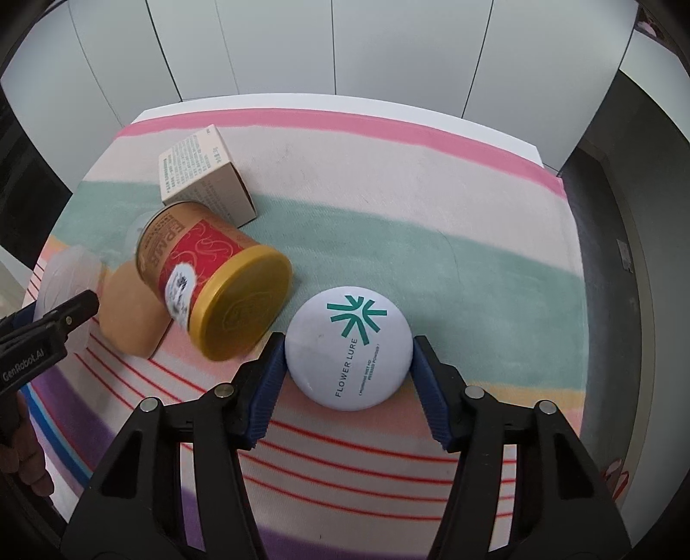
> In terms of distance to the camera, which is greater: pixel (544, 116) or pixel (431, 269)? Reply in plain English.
Between pixel (431, 269) and pixel (544, 116), the one that lies farther from the camera is pixel (544, 116).
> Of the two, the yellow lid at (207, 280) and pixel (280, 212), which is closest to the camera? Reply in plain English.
Comparing the yellow lid at (207, 280) and pixel (280, 212), the smaller distance from the camera belongs to the yellow lid at (207, 280).
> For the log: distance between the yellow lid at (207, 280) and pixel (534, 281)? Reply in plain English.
The distance of the yellow lid at (207, 280) from pixel (534, 281) is about 17.7 centimeters.
